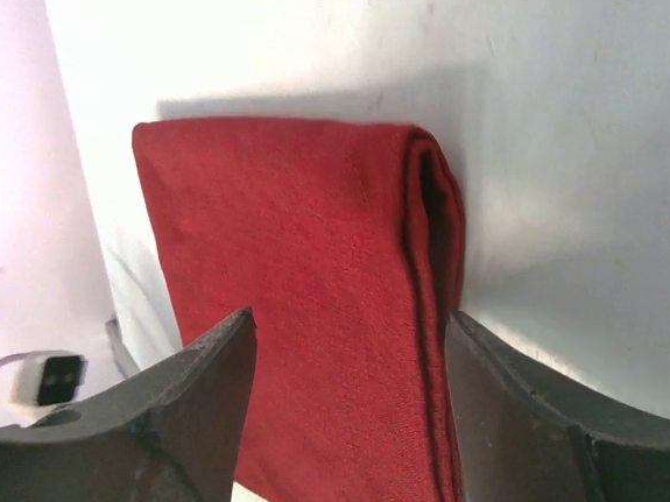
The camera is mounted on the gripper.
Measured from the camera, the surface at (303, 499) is 0.296 metres away.
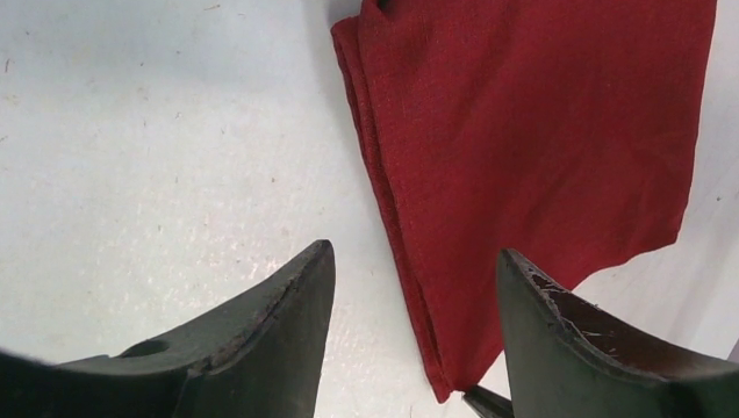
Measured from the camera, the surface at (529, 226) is 0.300 metres away.
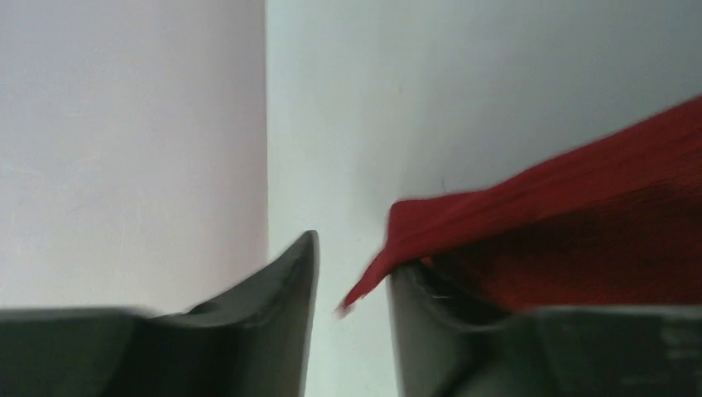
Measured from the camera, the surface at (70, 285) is 0.339 metres away.
